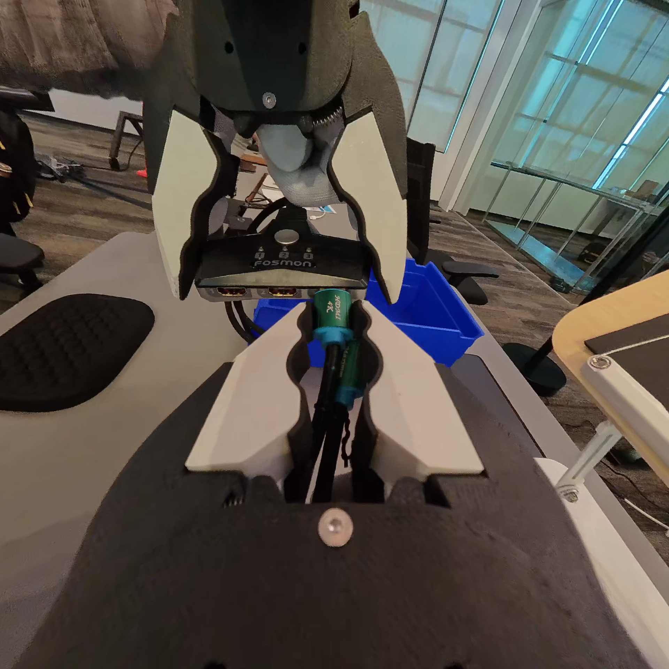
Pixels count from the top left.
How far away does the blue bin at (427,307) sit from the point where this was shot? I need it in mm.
498 mm
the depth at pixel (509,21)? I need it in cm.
367.7 cm
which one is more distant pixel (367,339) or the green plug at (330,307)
The green plug at (330,307)
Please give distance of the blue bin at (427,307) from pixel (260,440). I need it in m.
0.473 m
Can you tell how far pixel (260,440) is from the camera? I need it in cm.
6.8 cm
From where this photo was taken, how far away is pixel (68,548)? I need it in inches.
8.1 in
